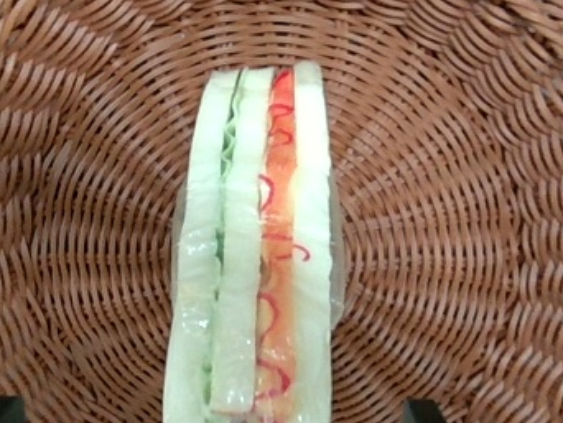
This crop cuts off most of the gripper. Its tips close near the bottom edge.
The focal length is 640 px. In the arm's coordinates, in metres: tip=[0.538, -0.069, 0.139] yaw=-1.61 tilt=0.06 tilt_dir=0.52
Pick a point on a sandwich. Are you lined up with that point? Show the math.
Sandwich: pixel (254, 262)
Spot straight below the gripper: (223, 387)
Gap right in the image: about 0.008 m
Gap up in the image: about 0.030 m
Image right, in the arm's axes = (cos(yaw), sin(yaw)) = (cos(-1.61), sin(-1.61)) = (-0.039, -0.999)
Image up, in the arm's axes = (-sin(yaw), cos(yaw)) = (0.999, -0.039)
Move = gap right * image right + gap up * image up = 0.008 * (-0.039, -0.999) + 0.030 * (0.999, -0.039) = (0.030, -0.009) m
Goal = tip + move = (0.538, -0.069) + (0.030, -0.009) = (0.568, -0.078) m
Length of the move = sqrt(0.030^2 + (-0.009)^2) = 0.031 m
Lined up (within 0.02 m)? 0.031 >= 0.02, so no
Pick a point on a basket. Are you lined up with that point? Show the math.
Basket: pixel (476, 132)
Spot straight below the gripper: (223, 387)
Gap right in the image: about 0.100 m
Gap up in the image: about 0.069 m
Image right, in the arm's axes = (cos(yaw), sin(yaw)) = (cos(-1.61), sin(-1.61)) = (-0.039, -0.999)
Image up, in the arm's axes = (-sin(yaw), cos(yaw)) = (0.999, -0.039)
Move = gap right * image right + gap up * image up = 0.100 * (-0.039, -0.999) + 0.069 * (0.999, -0.039) = (0.065, -0.103) m
Goal = tip + move = (0.538, -0.069) + (0.065, -0.103) = (0.603, -0.172) m
Length of the move = sqrt(0.065^2 + (-0.103)^2) = 0.122 m
Lined up (within 0.02 m)? 0.122 >= 0.02, so no
